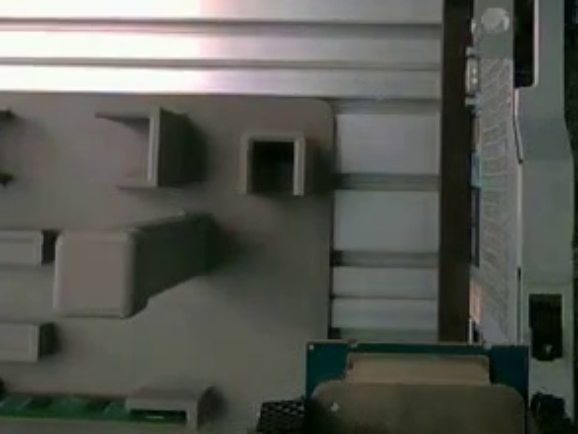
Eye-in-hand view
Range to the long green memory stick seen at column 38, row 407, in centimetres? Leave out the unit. 41.2
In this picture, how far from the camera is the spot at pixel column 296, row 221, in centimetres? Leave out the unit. 40.8
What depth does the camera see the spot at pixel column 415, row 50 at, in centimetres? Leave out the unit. 40.1
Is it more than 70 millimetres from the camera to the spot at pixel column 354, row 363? Yep.
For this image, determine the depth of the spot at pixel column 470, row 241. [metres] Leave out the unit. 0.380
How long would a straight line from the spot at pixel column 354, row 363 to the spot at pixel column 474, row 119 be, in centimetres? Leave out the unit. 23.3
